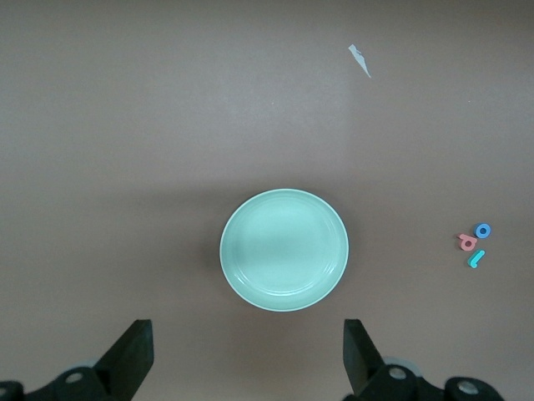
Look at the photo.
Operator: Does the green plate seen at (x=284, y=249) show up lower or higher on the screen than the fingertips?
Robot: Higher
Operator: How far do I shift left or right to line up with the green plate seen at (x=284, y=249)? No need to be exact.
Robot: Right: 0.03 m
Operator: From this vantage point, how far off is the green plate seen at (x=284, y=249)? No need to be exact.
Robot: 0.52 m
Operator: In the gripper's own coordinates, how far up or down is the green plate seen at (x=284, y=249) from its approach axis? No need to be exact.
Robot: Down: 0.04 m
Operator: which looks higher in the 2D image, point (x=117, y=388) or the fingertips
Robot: The fingertips
